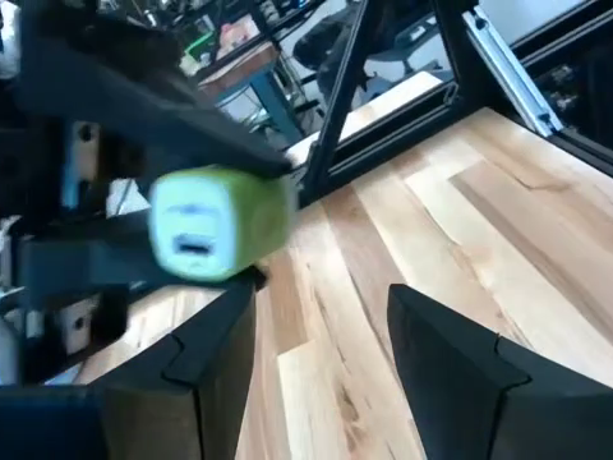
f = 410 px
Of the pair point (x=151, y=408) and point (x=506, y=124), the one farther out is point (x=506, y=124).
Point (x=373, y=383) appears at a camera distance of 30.9cm.
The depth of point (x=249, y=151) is 11.5cm.
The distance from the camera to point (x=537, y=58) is 47.2cm.
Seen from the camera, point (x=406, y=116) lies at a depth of 52.8cm.
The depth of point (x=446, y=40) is 45.6cm.
